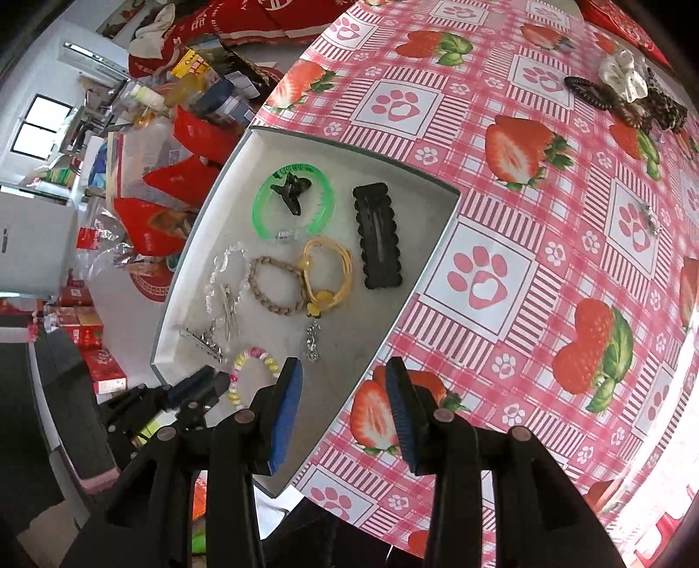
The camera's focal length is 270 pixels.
(1) At which pixel can you see a small silver charm, and how far away, in inches?
Solution: 313,343, 8.4 inches
(2) Give the pixel coordinates of the strawberry tablecloth.
Solution: 524,284
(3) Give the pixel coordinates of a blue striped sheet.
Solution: I can't see the blue striped sheet here.
(4) The black scalloped clip is how far from the camera in inches?
Solution: approx. 7.7 inches
